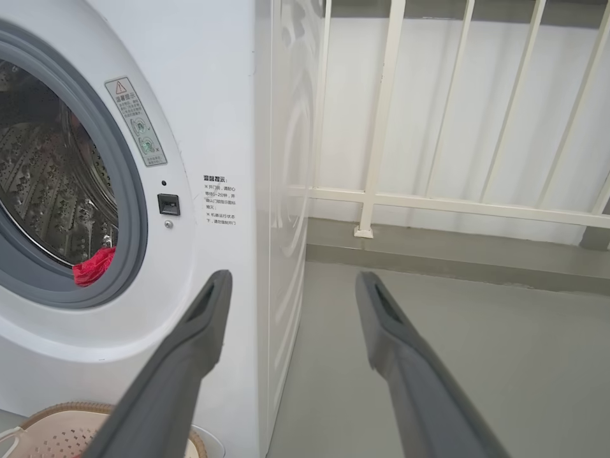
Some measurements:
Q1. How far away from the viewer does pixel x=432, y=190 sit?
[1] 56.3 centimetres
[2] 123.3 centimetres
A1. 2

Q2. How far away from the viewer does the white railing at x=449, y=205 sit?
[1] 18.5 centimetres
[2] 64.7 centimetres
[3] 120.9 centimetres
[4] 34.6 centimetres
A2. 3

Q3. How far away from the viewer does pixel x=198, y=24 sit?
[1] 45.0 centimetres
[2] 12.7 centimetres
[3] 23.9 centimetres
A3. 3

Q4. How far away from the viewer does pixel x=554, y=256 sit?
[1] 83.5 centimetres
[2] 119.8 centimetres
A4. 2

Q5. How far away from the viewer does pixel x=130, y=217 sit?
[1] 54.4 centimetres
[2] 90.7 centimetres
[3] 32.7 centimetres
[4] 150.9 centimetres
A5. 3

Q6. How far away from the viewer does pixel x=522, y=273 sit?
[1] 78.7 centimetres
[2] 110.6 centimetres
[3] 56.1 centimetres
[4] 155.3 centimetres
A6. 2

